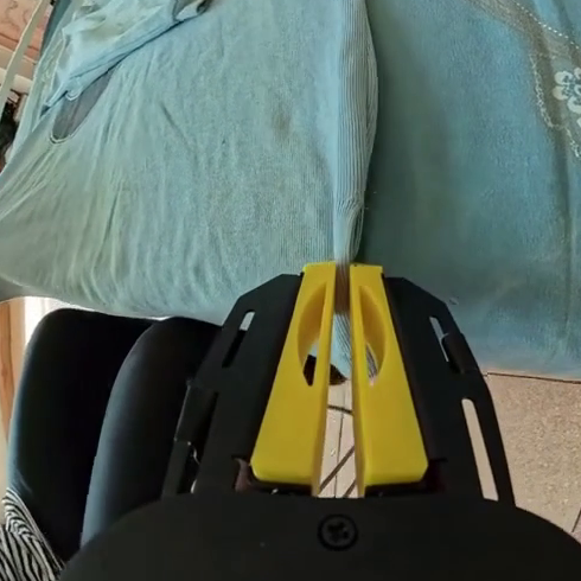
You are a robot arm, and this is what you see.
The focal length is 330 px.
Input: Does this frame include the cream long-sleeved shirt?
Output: no
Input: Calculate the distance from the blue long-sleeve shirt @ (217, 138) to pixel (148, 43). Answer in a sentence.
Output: A straight line from the blue long-sleeve shirt @ (217, 138) to pixel (148, 43) would be 11.4 inches long.
